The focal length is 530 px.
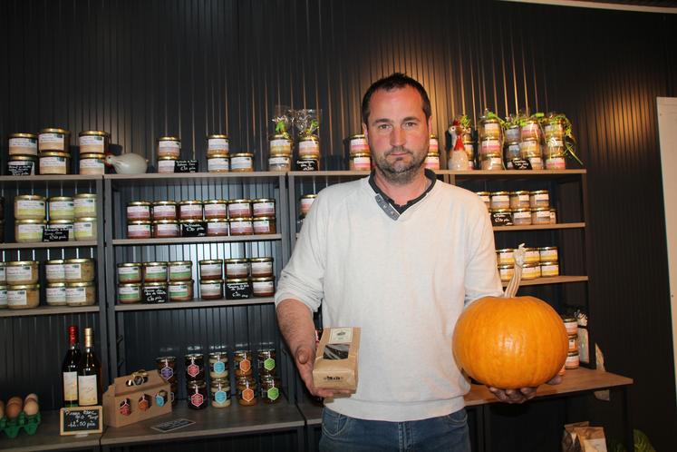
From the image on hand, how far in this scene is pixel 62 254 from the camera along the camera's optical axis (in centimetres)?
289

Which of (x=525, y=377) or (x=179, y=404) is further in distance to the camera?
(x=179, y=404)

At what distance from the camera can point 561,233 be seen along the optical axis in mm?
3414

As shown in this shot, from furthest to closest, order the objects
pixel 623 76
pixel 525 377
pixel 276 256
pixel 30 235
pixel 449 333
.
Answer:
pixel 623 76
pixel 276 256
pixel 30 235
pixel 449 333
pixel 525 377

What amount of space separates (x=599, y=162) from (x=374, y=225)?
2639 millimetres

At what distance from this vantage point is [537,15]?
357 centimetres

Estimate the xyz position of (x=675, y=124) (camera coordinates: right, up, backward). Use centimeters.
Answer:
(238, 71, -374)

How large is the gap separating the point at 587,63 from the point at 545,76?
1.12ft

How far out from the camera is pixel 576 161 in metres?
3.52

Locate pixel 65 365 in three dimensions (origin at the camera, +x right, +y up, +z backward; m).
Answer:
(-1.34, -0.68, -2.60)

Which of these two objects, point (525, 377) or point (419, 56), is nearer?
point (525, 377)

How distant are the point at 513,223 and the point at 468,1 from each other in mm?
1517

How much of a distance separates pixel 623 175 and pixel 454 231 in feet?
8.58

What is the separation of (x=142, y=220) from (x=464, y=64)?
2208 mm

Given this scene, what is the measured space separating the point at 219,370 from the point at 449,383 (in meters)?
1.56

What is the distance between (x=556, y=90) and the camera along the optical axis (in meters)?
3.57

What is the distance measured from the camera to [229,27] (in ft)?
10.3

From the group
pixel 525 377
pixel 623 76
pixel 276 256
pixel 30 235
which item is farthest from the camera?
pixel 623 76

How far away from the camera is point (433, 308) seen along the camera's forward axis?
149 centimetres

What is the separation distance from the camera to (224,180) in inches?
113

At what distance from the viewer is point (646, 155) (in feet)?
12.0

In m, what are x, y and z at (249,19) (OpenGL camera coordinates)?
(-0.53, 1.23, -3.16)

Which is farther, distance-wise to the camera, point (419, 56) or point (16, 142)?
point (419, 56)
